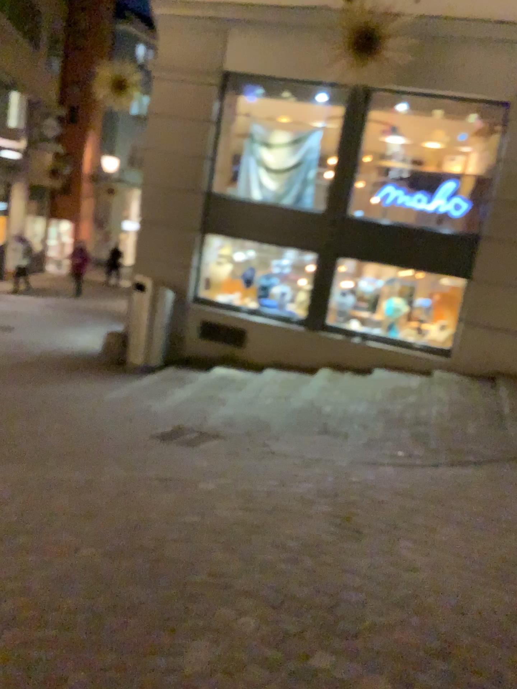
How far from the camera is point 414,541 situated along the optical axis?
2.94 m

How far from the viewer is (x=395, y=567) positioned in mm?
2648

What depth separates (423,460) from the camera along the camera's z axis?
420cm

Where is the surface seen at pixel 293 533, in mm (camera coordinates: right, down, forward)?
(182, 990, 2947)

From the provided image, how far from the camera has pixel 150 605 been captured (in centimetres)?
224

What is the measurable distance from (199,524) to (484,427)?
303 cm

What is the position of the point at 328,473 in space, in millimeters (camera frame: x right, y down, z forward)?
(470, 906, 3865)

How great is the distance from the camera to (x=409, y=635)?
216 centimetres

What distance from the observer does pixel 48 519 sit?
2887 mm

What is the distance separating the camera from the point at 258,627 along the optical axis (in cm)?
216

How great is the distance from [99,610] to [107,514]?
85cm

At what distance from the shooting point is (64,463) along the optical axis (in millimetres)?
3693

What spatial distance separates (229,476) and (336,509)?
0.76m

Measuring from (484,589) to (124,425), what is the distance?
2963 mm

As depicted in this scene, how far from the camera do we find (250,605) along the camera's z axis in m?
2.29

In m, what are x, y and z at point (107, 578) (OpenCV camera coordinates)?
(-0.61, 0.99, 2.39)
